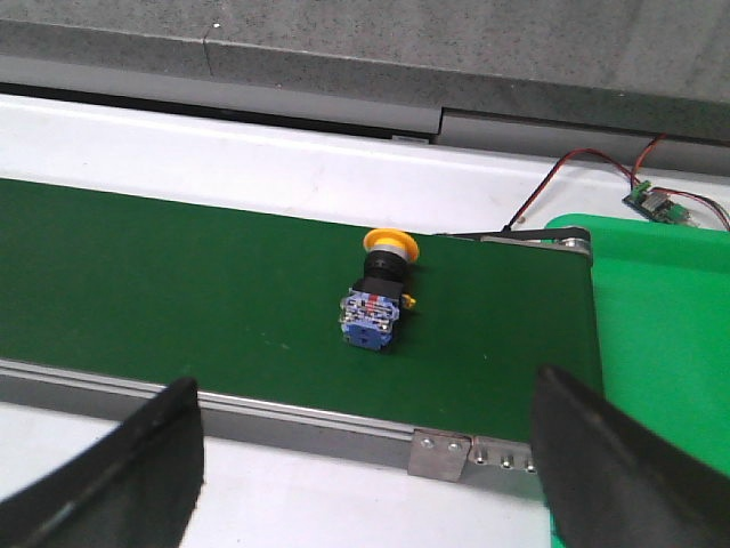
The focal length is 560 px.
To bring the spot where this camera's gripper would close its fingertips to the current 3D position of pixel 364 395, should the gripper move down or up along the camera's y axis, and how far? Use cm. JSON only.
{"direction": "down", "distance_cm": 4.8}

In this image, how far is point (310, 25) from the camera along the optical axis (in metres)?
0.541

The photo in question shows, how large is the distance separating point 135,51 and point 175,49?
0.138 feet

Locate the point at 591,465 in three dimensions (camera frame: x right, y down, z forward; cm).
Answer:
(3.5, 3.1, 8.7)

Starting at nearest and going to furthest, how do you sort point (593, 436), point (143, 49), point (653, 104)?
point (593, 436) < point (653, 104) < point (143, 49)

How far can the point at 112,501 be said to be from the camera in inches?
2.94

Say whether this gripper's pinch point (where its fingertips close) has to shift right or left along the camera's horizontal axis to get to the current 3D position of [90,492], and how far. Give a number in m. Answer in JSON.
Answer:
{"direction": "left", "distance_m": 0.038}

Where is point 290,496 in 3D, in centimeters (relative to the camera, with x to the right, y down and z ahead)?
(-4.5, 15.0, 36.0)

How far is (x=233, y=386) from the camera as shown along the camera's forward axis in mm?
334

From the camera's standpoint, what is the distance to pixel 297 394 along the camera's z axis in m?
0.332

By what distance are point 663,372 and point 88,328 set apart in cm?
40.0

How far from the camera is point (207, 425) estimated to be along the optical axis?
1.202ft

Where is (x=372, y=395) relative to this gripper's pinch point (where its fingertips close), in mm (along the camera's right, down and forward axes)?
(4, 48, 215)

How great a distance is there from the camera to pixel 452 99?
52.1 centimetres

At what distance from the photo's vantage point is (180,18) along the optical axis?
0.543 metres

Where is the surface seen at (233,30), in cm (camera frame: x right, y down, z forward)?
(-12.1, -21.7, 53.3)

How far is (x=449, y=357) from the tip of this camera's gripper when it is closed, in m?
0.239

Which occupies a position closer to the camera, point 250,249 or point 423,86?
point 250,249

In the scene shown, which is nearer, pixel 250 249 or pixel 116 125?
pixel 250 249

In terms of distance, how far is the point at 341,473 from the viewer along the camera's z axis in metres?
0.369

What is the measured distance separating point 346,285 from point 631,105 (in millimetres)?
311

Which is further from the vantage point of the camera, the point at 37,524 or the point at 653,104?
the point at 653,104

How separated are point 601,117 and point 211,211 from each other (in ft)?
1.153

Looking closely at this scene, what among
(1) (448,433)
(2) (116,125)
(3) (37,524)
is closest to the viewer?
(3) (37,524)

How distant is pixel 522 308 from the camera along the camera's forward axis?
0.372 meters

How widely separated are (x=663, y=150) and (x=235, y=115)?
42.9cm

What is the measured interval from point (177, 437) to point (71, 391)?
306mm
